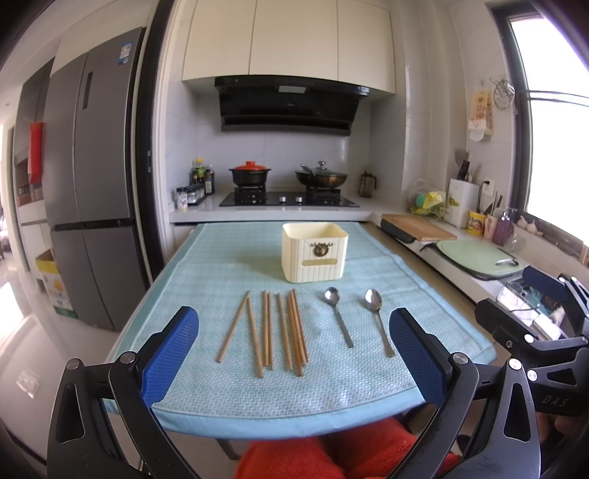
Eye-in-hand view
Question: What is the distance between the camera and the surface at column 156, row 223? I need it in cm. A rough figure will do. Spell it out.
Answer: ninety-four centimetres

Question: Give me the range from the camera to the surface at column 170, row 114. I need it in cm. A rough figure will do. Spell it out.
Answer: eighty-eight centimetres

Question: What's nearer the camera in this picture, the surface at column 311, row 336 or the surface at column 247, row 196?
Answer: the surface at column 311, row 336

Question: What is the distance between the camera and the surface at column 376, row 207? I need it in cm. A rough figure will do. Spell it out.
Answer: one hundred twenty-four centimetres

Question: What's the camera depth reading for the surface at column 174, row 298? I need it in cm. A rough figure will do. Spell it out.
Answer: forty-nine centimetres

